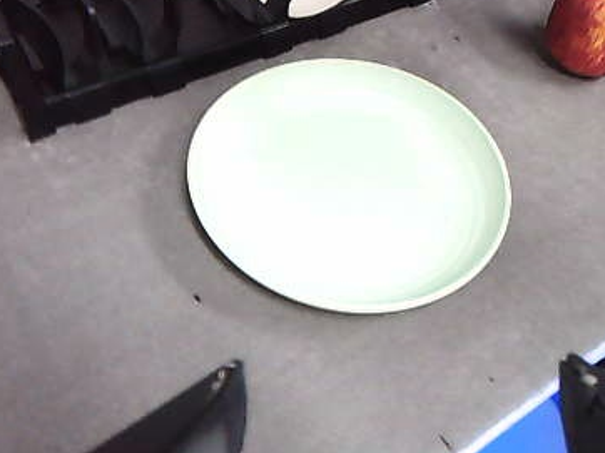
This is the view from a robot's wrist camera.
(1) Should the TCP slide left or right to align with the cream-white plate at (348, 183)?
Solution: Left.
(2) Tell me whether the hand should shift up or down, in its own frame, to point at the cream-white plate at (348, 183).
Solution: Down.
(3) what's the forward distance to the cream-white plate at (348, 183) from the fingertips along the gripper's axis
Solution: 0.355 m.
